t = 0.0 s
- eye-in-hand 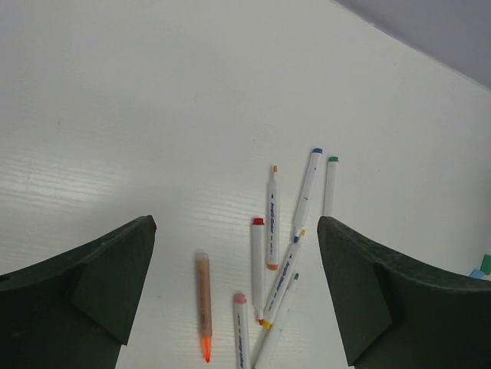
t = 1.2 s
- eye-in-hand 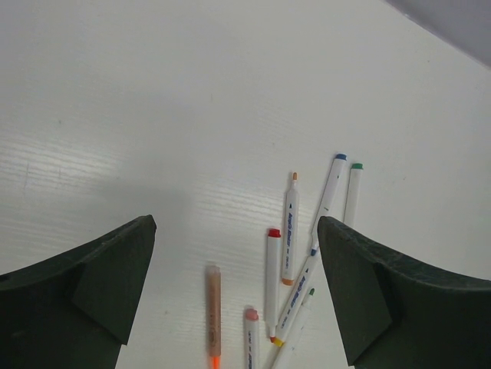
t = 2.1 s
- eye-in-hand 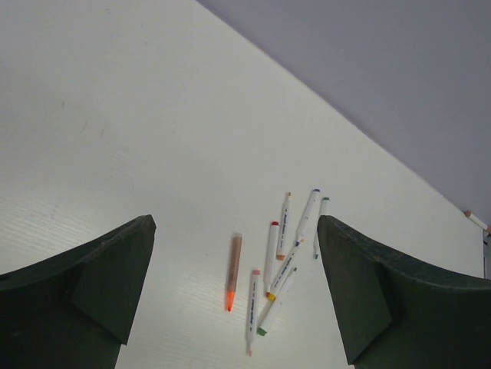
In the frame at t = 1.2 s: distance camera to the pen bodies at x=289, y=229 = 299 mm
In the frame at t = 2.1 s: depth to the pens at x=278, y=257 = 460 mm
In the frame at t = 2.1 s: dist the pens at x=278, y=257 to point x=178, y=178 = 190 mm
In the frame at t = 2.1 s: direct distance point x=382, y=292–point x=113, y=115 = 398 mm
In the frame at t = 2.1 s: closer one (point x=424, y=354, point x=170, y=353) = point x=424, y=354
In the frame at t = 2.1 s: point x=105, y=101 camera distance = 391 mm
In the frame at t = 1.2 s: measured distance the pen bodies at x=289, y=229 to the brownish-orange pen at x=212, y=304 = 101 mm
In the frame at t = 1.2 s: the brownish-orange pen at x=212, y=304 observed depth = 272 mm
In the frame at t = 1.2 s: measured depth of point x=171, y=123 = 260 mm
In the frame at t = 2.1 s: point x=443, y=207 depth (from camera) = 725 mm
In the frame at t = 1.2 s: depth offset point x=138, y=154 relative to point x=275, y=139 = -47 mm
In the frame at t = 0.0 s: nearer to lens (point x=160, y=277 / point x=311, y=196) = point x=160, y=277
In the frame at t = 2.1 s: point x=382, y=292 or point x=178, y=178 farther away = point x=178, y=178
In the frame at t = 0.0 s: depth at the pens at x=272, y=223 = 323 mm
